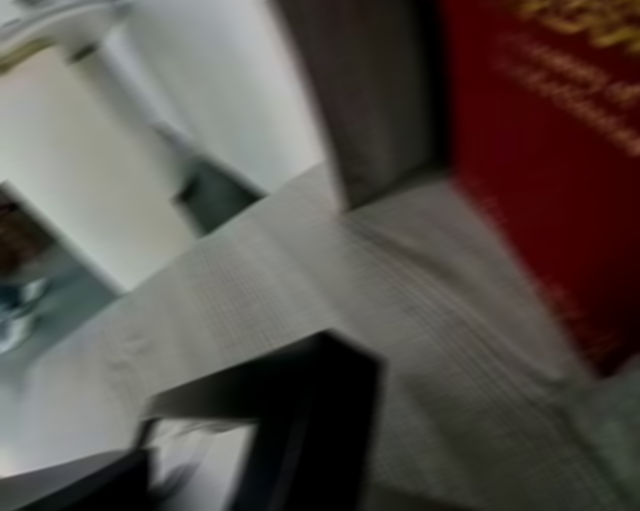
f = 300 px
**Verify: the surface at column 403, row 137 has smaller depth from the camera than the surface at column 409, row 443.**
No.

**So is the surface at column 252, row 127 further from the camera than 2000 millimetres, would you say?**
No.

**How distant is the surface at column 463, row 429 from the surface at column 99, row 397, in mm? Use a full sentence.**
The distance separating the surface at column 99, row 397 and the surface at column 463, row 429 is roughly 230 millimetres.

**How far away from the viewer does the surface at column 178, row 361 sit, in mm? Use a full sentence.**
Seen from the camera, the surface at column 178, row 361 lies at a depth of 175 millimetres.

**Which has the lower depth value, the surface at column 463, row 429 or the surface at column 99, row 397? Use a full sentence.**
Looking at the surface at column 463, row 429 and the surface at column 99, row 397, what sits nearer the lens is the surface at column 463, row 429.

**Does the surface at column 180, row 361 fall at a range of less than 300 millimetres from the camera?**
Yes.

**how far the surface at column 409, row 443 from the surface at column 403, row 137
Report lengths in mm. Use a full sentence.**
The estimated distance from the surface at column 403, row 137 to the surface at column 409, row 443 is 194 millimetres.

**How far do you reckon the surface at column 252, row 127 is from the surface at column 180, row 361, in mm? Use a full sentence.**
The estimated distance from the surface at column 180, row 361 to the surface at column 252, row 127 is 632 millimetres.

